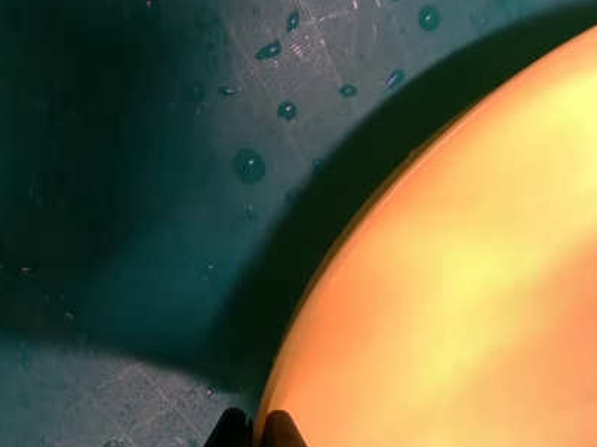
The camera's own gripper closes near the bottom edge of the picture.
(1) In the approach direction, what's the distance between the fingertips and the plate at [520, 293]?
[a] 47 mm [b] 11 mm [c] 6 mm [d] 23 mm
Solution: d
(2) Which way, up or down in its own camera frame, should the end effector shift to point directly at the plate at [520, 293]?
[a] down [b] up
Solution: b
(3) distance left right from fingers to the plate at [520, 293]?
[a] right: 60 mm [b] left: 60 mm
Solution: a
